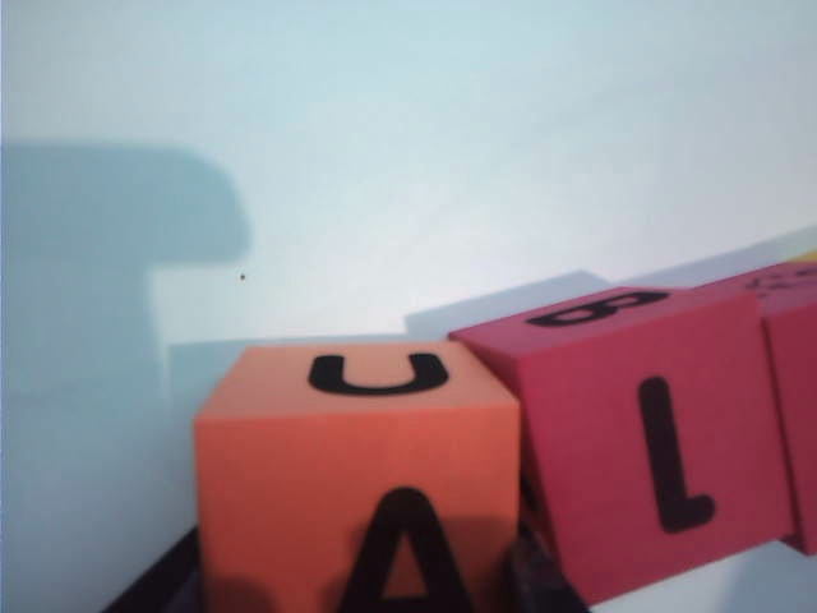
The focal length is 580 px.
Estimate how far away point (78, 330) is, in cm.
14.2
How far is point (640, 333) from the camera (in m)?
0.11
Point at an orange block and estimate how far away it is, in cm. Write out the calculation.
Pixel: (359, 465)
Edges: (198, 477), (517, 477)
Span in pixels = 517 - 198 = 319 px
Actual span ~ 5.0 cm
Depth = focal length * actual span / span in pixels = 580 * 5.0 / 319 = 9.1 cm
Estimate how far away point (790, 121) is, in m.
0.18
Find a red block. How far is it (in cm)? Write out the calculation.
Pixel: (656, 465)
Edges: (526, 466), (770, 379)
Span in pixels = sqrt((770 - 526)**2 + (466 - 379)**2) = 259 px
Actual span ~ 5.3 cm
Depth = focal length * actual span / span in pixels = 580 * 5.3 / 259 = 11.9 cm
